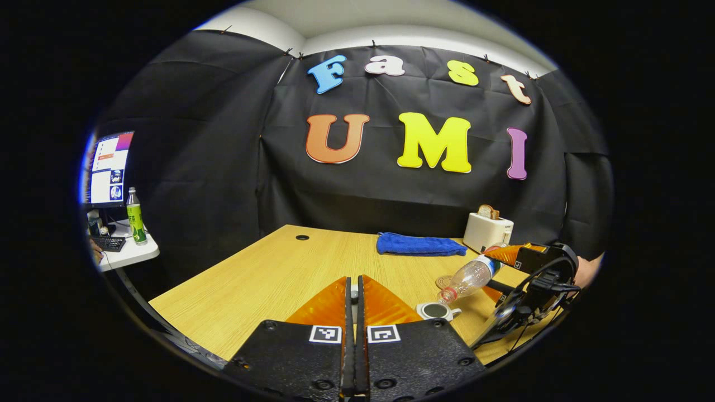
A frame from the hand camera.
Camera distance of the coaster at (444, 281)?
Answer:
37.6 centimetres.
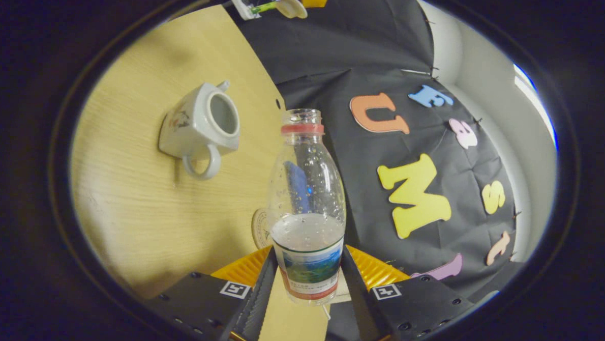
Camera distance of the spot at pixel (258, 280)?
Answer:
7.5 centimetres.
